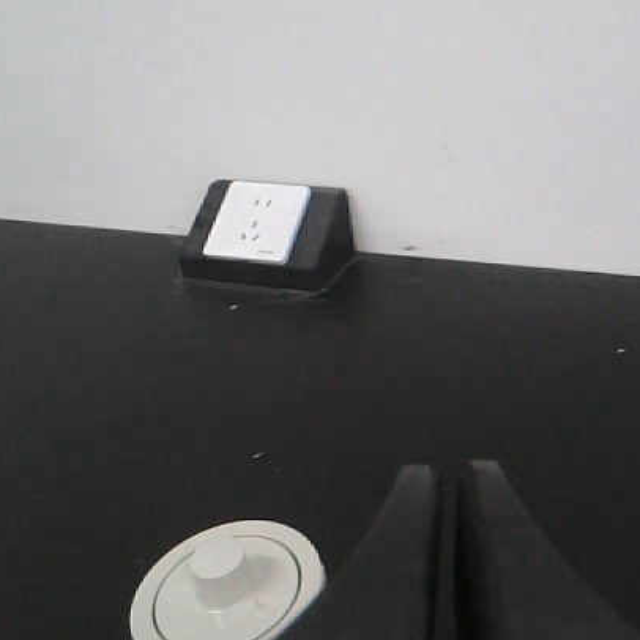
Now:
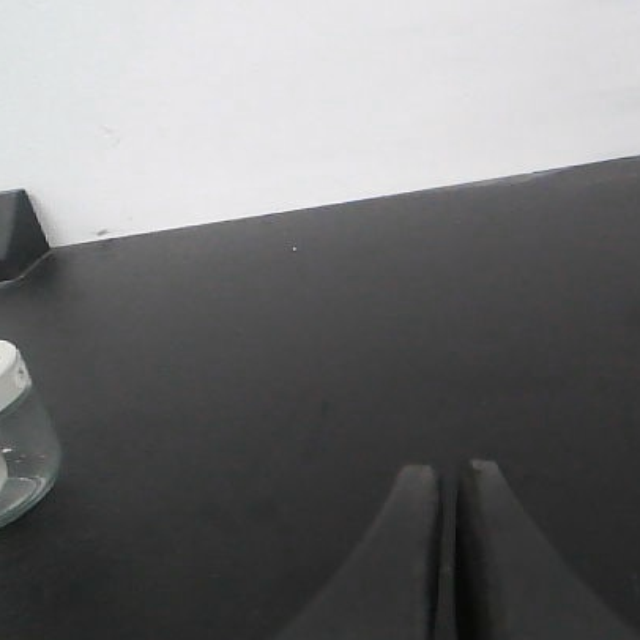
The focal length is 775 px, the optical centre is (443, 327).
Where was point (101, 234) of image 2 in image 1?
[409, 249]
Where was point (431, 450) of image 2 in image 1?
out of view
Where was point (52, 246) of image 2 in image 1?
[358, 251]
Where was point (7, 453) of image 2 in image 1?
out of view
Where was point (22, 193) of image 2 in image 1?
[343, 194]
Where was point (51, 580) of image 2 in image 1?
out of view
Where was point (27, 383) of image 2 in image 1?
hidden
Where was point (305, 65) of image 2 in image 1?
out of view
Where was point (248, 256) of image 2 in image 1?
[564, 343]
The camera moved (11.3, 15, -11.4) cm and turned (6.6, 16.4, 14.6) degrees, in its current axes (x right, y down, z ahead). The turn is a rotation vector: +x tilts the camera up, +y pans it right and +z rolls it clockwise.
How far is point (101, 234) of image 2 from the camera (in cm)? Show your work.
In image 1: (409, 249)
Lens distortion: small
With the camera's turn undone = (409, 249) rotated by (-6.6, -16.4, -14.6) degrees = (172, 377)
Shift in y = 377 − 234 = 143 px
Pixels from centre = 377 − 327 = 50 px
Depth = (focal length × move down − pixels from centre × move ahead) ÷ shift = (775 × 15 − 50 × (-11.4)) ÷ 143 = (11625 − (-570)) ÷ 143 = 12195 ÷ 143 = 85.3 cm
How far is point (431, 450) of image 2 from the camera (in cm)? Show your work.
In image 1: out of view, so can't triangulate
Estimated depth ≈ 41.8 cm
